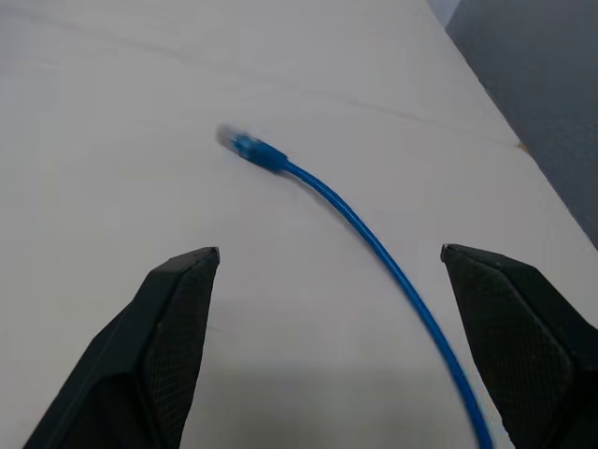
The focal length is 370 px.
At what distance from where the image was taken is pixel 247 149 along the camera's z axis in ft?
0.634

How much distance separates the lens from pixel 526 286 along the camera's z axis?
71 mm

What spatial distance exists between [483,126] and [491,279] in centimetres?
27.0

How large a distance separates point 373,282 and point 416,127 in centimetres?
15.1

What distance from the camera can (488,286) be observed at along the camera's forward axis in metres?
0.079

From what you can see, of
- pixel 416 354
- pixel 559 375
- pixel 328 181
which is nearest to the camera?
pixel 559 375

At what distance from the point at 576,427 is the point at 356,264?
11.6 centimetres

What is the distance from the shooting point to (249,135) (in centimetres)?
20.0

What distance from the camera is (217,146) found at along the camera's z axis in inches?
7.75

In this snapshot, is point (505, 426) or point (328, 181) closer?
point (505, 426)

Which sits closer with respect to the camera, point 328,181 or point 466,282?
point 466,282

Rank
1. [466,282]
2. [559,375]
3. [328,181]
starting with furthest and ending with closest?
[328,181], [466,282], [559,375]

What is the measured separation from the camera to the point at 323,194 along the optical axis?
0.192 meters

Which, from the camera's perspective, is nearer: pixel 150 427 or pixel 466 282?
pixel 150 427

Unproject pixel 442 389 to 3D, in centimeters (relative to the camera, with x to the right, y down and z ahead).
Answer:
(5.5, 6.1, 13.7)

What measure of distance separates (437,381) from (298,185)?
0.111 meters

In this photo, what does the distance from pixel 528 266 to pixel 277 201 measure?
124 mm

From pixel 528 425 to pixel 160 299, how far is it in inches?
2.77

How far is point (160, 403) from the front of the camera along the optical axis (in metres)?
0.063

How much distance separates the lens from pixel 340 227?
0.607 feet

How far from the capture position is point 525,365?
0.220 ft

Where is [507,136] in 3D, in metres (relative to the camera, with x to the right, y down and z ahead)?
(0.179, -0.075, 0.306)

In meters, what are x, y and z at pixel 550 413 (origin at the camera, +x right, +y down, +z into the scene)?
(0.043, 0.031, 0.061)
